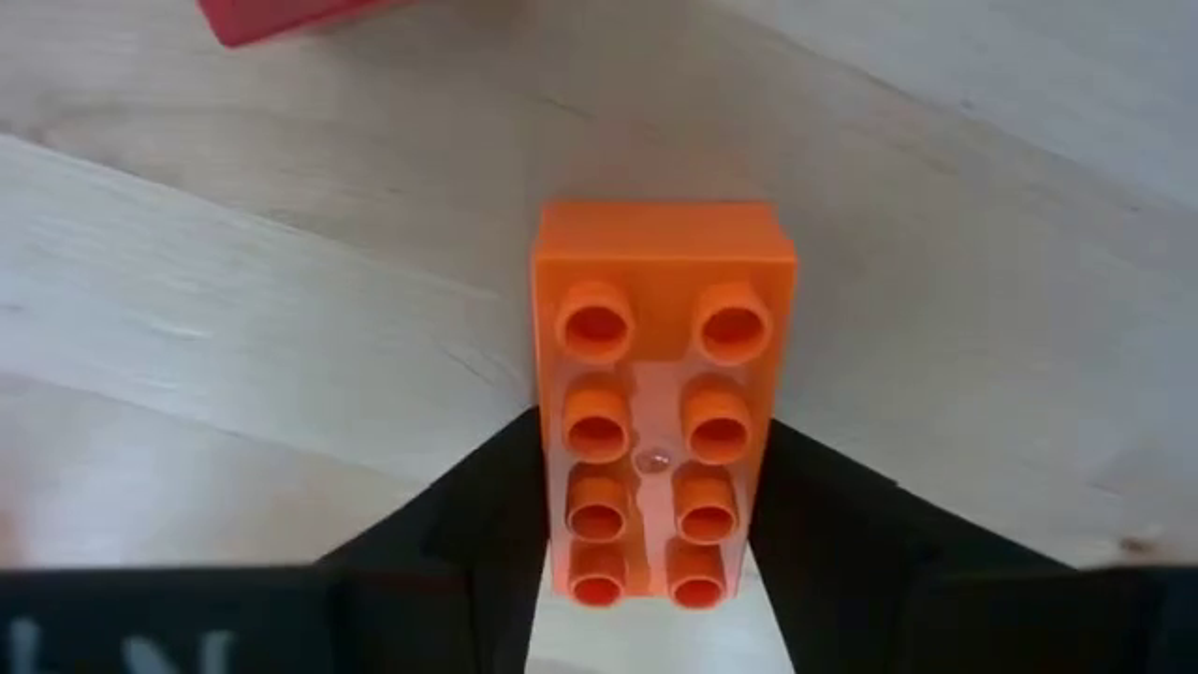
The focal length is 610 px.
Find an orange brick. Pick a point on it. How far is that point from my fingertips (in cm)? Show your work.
Where the fingertips would meet: at (656, 438), depth ≈ 10.9 cm
Orange brick: at (659, 392), depth ≈ 8.2 cm
Ahead = object depth − fingertip depth = 8.2 − 10.9 = -2.7 cm
Right of the fingertips ≈ -0.2 cm
Down from the fingertips ≈ -1.1 cm
Distance = √(ahead² + right² + down²) = √((-2.7)² + (-0.2)² + (-1.1)²) = 2.9 cm
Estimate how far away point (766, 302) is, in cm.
7.4
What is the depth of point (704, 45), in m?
0.07
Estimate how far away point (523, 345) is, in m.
0.10
